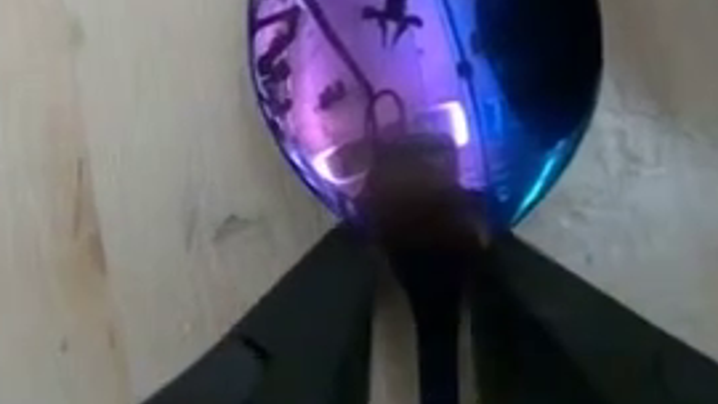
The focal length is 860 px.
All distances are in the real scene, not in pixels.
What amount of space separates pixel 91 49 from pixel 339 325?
6.0cm

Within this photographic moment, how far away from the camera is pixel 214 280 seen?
4.44 inches

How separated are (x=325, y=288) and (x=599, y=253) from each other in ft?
0.141

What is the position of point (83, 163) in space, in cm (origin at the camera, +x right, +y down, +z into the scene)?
(-3.7, -0.5, 11.4)

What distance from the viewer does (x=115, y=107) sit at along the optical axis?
115mm

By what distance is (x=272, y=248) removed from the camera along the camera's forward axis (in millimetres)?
113

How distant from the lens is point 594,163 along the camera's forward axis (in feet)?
0.369

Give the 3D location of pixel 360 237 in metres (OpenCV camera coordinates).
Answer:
(0.000, 0.004, 0.100)

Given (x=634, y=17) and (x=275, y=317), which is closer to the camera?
(x=275, y=317)

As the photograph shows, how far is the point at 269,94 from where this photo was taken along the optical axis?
0.103 metres

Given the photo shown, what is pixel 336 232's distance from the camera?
0.101 meters

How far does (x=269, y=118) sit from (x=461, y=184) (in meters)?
0.024

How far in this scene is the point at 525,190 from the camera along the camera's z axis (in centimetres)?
9.9

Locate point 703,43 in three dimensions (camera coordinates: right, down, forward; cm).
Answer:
(4.5, -2.1, 11.3)

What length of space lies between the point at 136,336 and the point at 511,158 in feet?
0.173

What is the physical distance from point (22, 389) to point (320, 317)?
0.177ft

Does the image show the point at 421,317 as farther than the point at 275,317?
Yes

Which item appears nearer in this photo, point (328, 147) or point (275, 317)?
point (275, 317)

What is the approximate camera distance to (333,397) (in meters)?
0.067

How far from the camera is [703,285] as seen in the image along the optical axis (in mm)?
111
